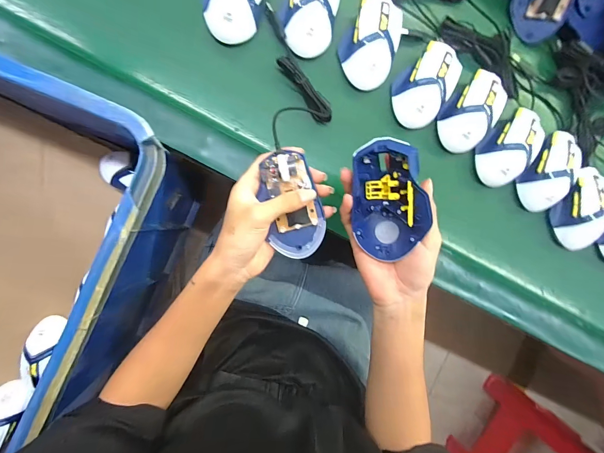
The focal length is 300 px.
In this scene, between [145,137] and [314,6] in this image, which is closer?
[145,137]

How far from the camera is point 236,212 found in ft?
0.973

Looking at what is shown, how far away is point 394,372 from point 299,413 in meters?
0.117

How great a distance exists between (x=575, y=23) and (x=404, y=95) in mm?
274

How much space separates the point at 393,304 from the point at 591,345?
40.3cm

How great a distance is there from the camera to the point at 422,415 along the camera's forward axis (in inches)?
14.12

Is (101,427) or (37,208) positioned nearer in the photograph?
(101,427)

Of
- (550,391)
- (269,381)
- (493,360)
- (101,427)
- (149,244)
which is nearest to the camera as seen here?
(101,427)

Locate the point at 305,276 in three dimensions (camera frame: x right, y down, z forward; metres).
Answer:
(0.007, 0.087, 0.518)

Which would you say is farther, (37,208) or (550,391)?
(550,391)

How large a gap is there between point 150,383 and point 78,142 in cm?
43.7

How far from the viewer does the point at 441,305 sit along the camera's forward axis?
151.5 centimetres

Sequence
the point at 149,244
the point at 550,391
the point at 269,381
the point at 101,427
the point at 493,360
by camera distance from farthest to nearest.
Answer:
the point at 493,360 > the point at 550,391 > the point at 149,244 > the point at 269,381 > the point at 101,427

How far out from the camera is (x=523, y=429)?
3.670 feet

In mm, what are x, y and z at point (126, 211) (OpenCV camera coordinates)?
(-184, -15, 316)

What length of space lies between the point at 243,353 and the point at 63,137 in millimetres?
462

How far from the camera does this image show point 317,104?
400 mm

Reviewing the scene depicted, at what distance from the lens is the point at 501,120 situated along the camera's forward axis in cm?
43.3

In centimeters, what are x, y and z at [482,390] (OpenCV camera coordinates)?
(73.8, 67.1, 123.0)

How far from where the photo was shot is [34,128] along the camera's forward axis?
1.580 ft

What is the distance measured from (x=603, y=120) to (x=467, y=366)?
112.0cm

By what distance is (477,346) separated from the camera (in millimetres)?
1385

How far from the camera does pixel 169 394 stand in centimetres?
34.5
